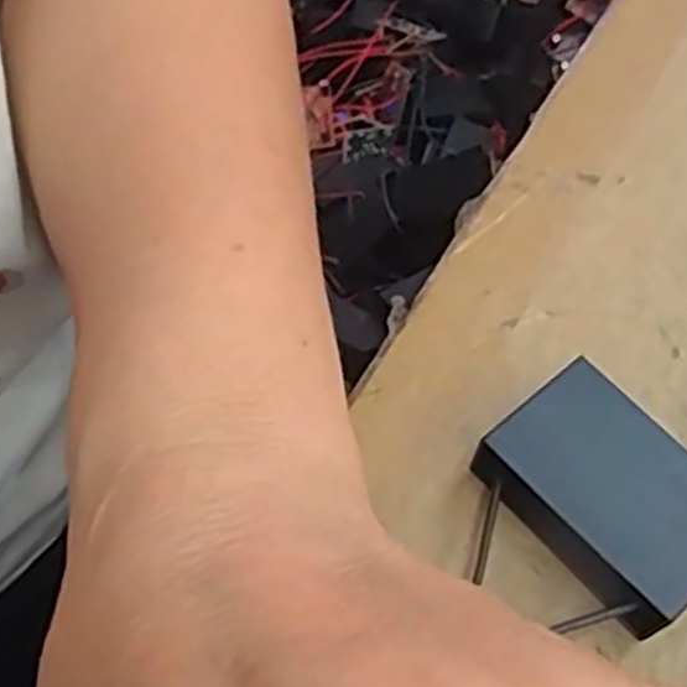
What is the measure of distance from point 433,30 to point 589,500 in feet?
1.550

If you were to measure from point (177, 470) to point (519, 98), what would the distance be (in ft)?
1.651

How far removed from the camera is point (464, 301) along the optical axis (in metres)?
0.221

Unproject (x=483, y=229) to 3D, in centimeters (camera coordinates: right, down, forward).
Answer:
(3.4, -2.6, 23.2)

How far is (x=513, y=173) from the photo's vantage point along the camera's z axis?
0.239m

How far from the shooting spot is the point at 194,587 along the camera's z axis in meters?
0.125

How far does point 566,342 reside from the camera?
8.46 inches

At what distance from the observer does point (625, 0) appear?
27.0 centimetres

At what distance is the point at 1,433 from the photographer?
0.935ft

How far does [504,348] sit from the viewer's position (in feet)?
0.697

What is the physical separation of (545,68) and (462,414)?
18.27 inches

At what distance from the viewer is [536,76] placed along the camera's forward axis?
2.018 ft

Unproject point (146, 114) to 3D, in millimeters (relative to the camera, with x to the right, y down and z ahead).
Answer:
(-41, -46, 200)

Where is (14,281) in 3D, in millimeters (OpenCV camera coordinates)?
(-83, -15, 237)

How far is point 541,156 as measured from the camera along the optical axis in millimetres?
239
